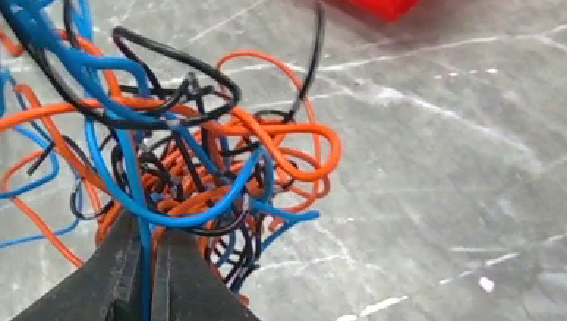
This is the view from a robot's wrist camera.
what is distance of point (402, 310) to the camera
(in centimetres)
32.7 centimetres.
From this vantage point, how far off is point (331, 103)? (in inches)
15.4 inches.
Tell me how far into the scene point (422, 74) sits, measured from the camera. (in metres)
0.393 metres.
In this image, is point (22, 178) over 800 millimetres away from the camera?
Nope.
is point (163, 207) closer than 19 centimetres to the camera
Yep.
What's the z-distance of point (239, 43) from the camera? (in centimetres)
42.4 centimetres.
